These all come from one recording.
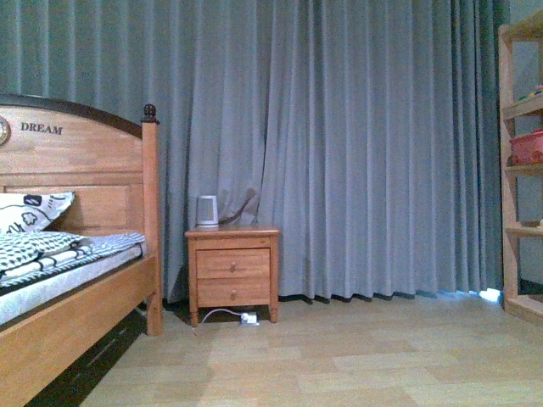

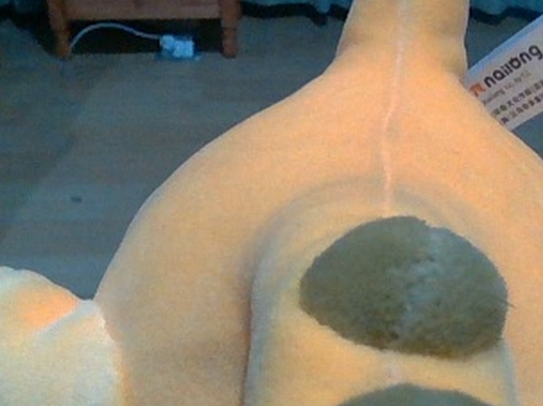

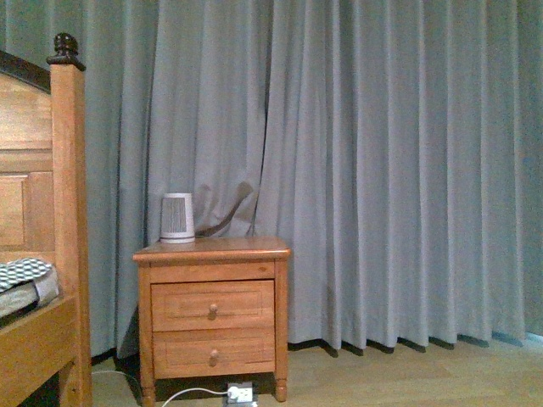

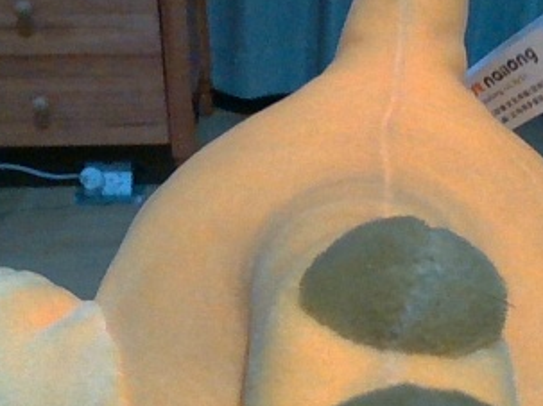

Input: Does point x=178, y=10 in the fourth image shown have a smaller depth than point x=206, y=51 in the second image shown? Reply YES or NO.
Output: YES
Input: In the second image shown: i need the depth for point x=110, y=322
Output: approximately 13.2 centimetres
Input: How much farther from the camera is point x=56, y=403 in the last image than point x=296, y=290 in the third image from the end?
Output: 4.9 centimetres
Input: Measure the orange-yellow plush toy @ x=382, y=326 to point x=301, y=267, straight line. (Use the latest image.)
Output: approximately 2.0 centimetres
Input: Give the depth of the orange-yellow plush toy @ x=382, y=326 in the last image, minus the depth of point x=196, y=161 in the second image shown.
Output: -7.9 centimetres
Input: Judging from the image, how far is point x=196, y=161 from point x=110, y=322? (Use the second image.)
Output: approximately 3.7 centimetres
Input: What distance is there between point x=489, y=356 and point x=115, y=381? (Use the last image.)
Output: approximately 7.0 centimetres
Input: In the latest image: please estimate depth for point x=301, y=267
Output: approximately 8.6 centimetres
